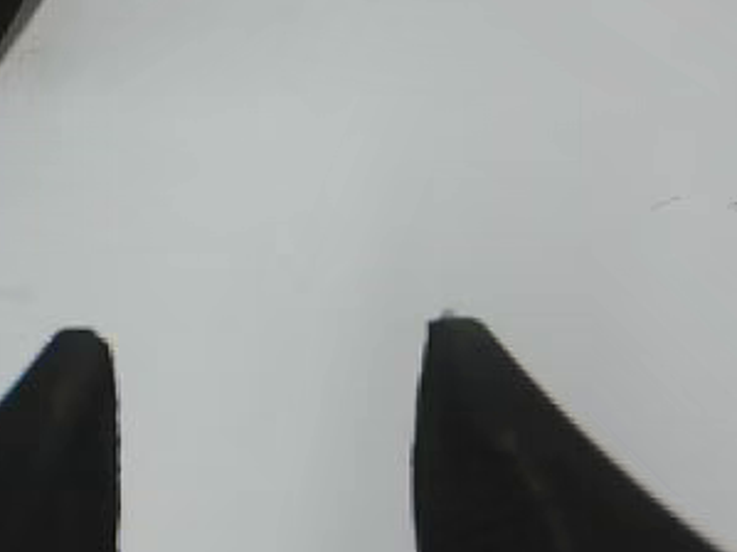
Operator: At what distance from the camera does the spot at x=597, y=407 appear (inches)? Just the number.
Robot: 14.5
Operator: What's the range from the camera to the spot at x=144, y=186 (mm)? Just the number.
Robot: 402
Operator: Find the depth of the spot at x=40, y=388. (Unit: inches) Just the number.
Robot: 4.0
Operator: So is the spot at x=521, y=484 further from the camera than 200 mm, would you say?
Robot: nope
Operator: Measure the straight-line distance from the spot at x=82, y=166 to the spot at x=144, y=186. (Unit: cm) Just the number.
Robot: 2.3
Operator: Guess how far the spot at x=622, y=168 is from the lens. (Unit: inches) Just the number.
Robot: 16.1
